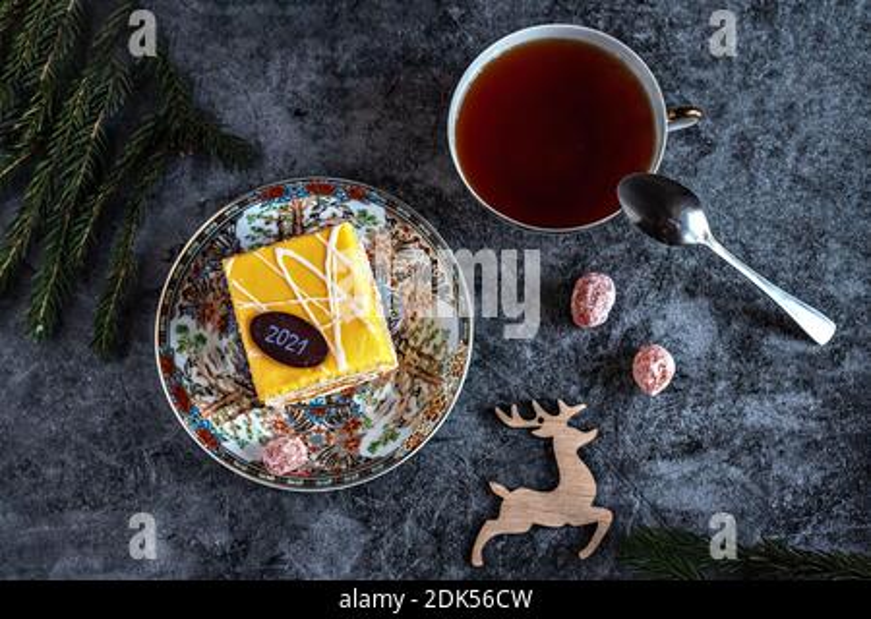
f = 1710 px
How far should the jaws open to grab the wooden reindeer figurine? Tell me briefly.
Looks like 65 mm.
how big is the wooden reindeer figurine lengthwise
Tell me briefly.
Approximately 96 mm.
Distance, the decorated ceramic plate at (345, 414) to the white teacup at (587, 37)? Answer in a sentence.
My estimate is 229 mm.
How long is the silver teaspoon at its longest point? Answer in a sentence.
It measures roughly 130 mm.
The slice of cake width? Tell me briefly.
Just about 71 mm.
